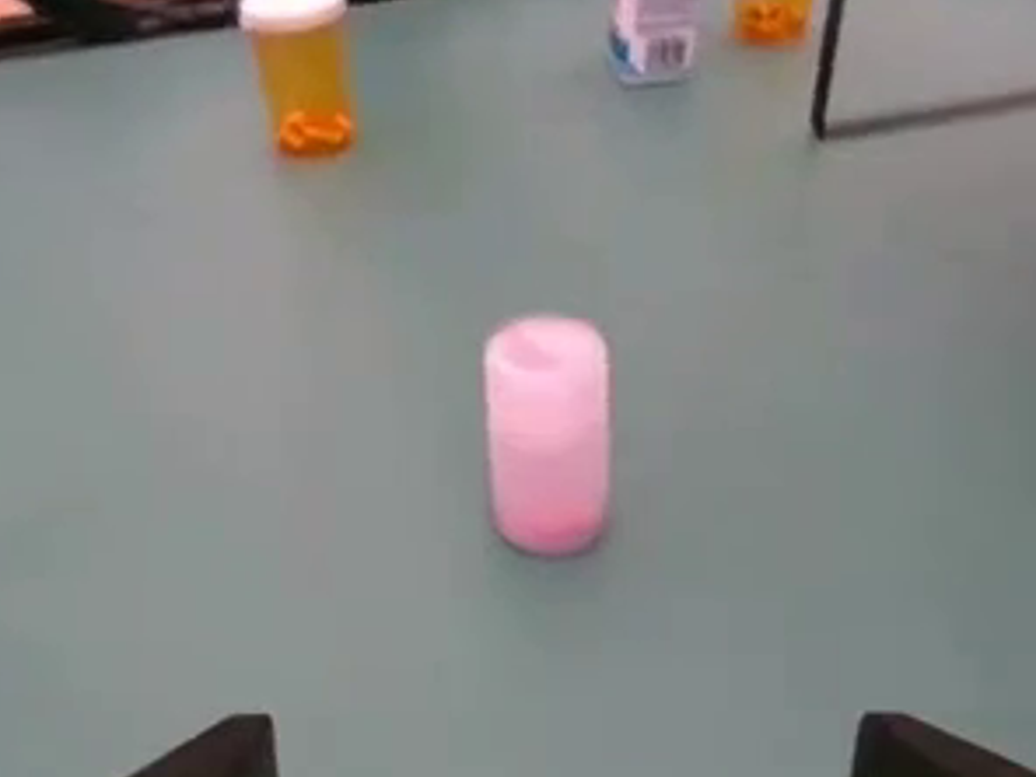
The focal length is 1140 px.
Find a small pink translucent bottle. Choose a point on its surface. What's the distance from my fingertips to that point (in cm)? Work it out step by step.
Where the fingertips would meet: at (563, 755), depth ≈ 10.9 cm
Small pink translucent bottle: at (544, 348), depth ≈ 29.1 cm
Forward = object depth − fingertip depth = 29.1 − 10.9 = 18.2 cm
Right of the fingertips ≈ 1.3 cm
Down from the fingertips ≈ -7.3 cm
Total distance = √(forward² + right² + down²) = √(18.2² + 1.3² + (-7.3)²) = 19.7 cm
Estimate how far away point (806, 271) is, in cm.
41.9
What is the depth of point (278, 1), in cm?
48.5
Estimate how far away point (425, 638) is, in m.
0.31
